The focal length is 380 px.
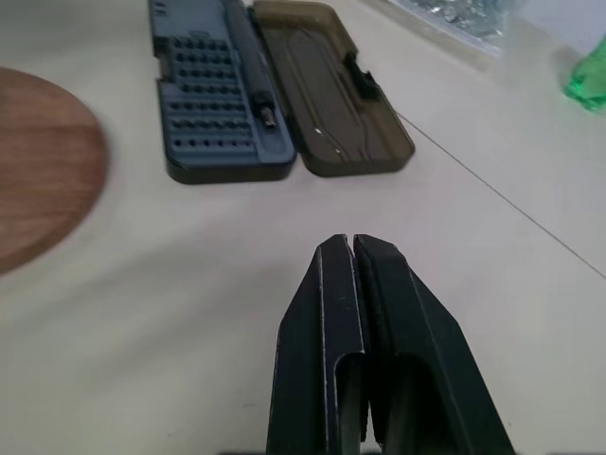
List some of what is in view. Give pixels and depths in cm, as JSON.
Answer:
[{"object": "translucent smoky-brown lid", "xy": [328, 89], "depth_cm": 30.6}]

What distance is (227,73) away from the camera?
258 millimetres

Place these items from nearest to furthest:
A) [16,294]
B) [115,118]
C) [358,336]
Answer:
[358,336] → [16,294] → [115,118]

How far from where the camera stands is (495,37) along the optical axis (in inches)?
16.96

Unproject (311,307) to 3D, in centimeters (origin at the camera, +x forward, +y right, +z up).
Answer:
(6.9, 0.2, -1.5)

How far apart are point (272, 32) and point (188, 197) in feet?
0.665

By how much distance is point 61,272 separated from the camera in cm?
16.9

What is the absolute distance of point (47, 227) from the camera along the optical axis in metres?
0.170

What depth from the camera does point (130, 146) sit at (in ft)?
0.722

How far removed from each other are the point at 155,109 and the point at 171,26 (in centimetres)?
8.2

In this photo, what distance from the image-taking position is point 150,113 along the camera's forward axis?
24.0 cm

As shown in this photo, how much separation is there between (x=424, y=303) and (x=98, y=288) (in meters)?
0.154

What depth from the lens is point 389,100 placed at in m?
0.331

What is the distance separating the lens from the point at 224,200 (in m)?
0.216

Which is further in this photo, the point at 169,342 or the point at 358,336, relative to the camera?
the point at 169,342

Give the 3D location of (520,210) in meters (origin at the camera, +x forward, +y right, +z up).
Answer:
(0.296, 0.176, 0.013)

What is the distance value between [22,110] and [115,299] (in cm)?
12.4

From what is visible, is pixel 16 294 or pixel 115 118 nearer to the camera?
pixel 16 294
